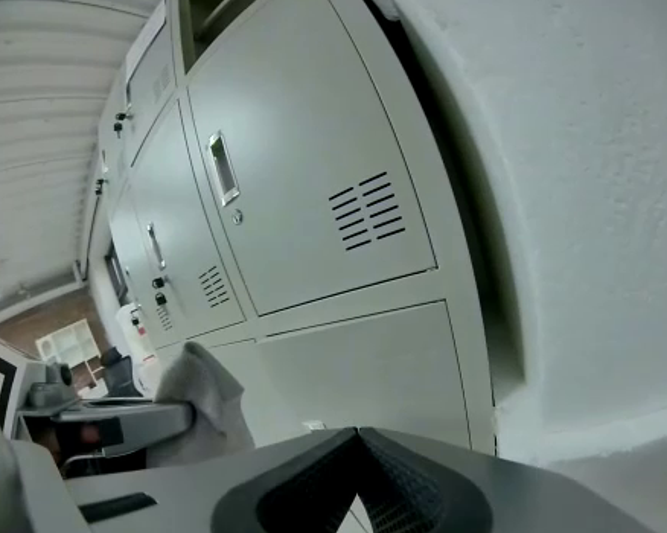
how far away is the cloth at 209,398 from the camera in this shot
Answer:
16.1 centimeters
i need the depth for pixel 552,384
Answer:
11.7 centimeters
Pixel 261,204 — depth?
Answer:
29.0 centimeters
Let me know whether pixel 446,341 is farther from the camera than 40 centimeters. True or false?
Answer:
false
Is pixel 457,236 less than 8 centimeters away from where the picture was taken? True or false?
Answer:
false
